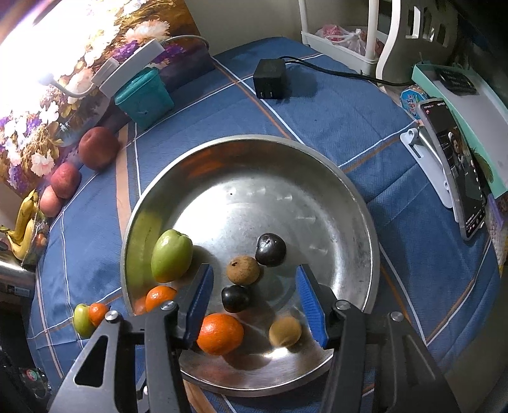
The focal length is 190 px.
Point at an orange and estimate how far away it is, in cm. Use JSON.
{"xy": [221, 334], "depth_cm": 12.4}
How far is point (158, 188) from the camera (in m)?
0.186
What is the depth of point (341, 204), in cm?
15.1
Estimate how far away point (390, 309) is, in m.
0.130
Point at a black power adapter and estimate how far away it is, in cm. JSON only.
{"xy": [270, 76], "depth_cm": 19.9}
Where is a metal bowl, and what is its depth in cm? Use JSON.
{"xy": [233, 190], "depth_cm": 19.8}
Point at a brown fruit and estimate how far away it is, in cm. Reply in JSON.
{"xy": [242, 270], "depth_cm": 14.8}
